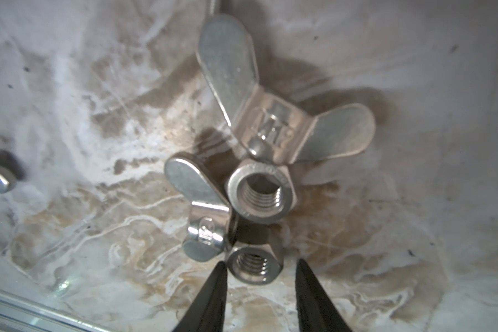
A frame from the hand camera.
The way the hex nut at (255, 266) must go, vertically in the frame, to land at the small wing nut at (201, 206) is up.
As seen in the photo, from the small wing nut at (201, 206) the gripper is off to the right.
